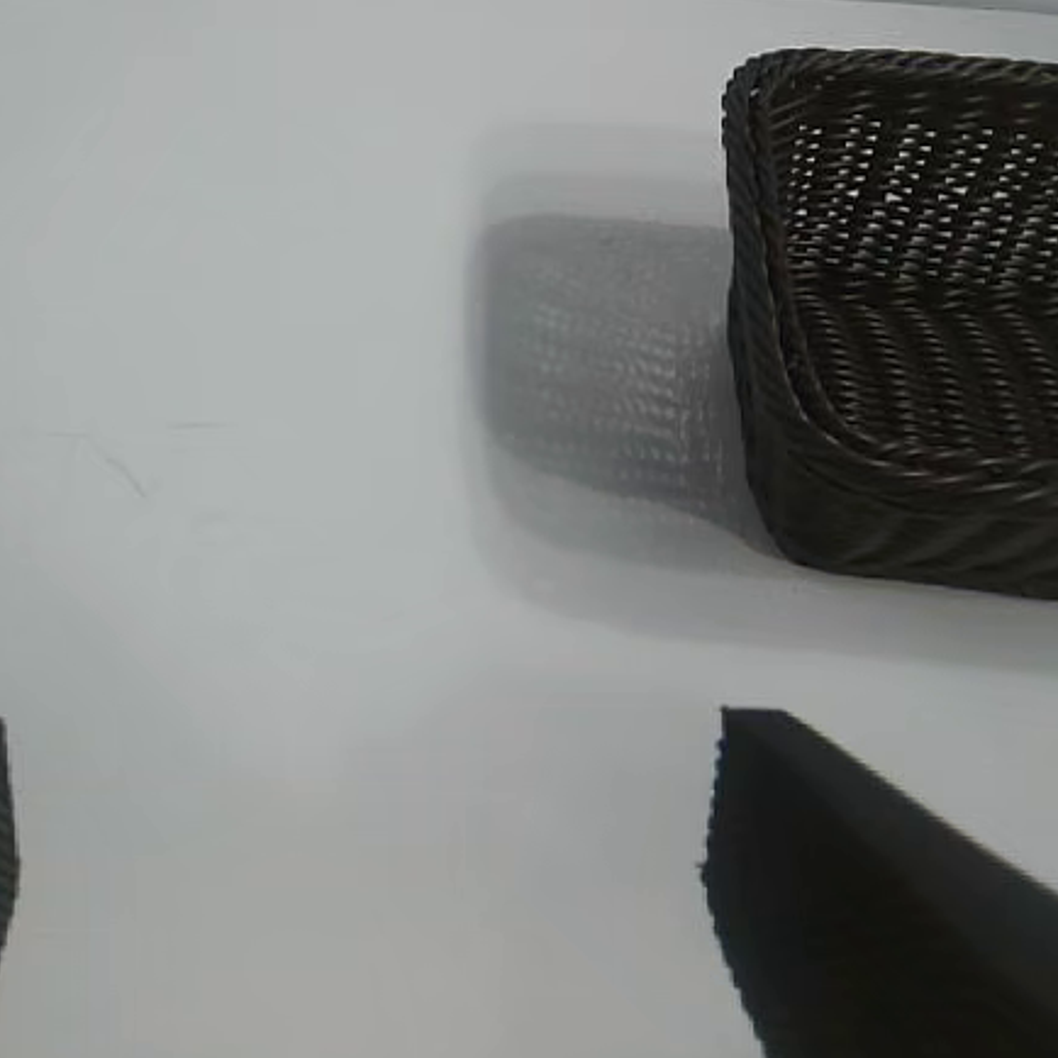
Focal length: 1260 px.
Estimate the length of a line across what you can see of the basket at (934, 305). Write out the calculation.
True size ≈ 18.7 cm
Opposite edges: (931, 57), (931, 581)
Size in the image = 581 − 57 = 524 px
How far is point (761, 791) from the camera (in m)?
0.113
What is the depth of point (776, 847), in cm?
11.0
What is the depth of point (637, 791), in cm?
38.0
